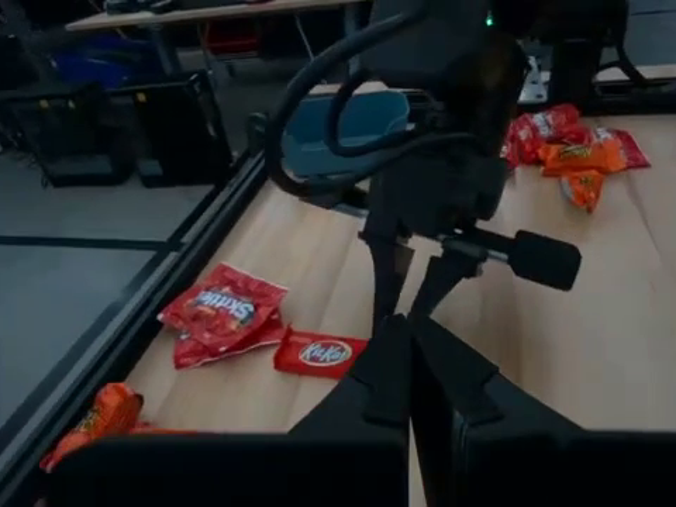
Can you tell me which is farther away, the point at (286, 380) or the point at (217, 211)? Reply in plain English.

The point at (217, 211) is farther.

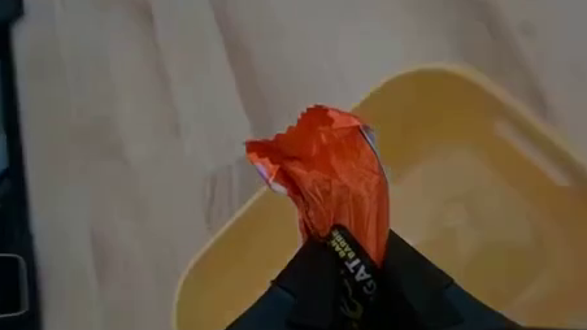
Can you tell me which is farther away, the point at (457, 165) or the point at (122, 177)? Reply in plain English.

The point at (122, 177) is farther.

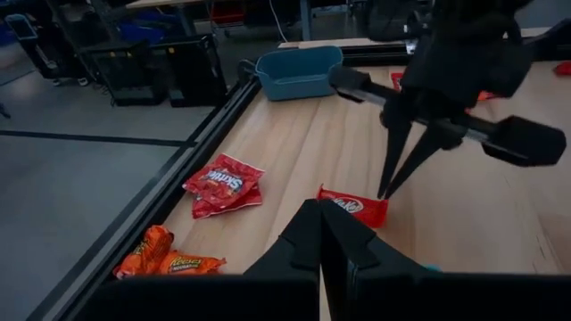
Can you tell me which is farther away, the point at (326, 126) or the point at (20, 145)? Reply in plain English.

The point at (20, 145) is farther.

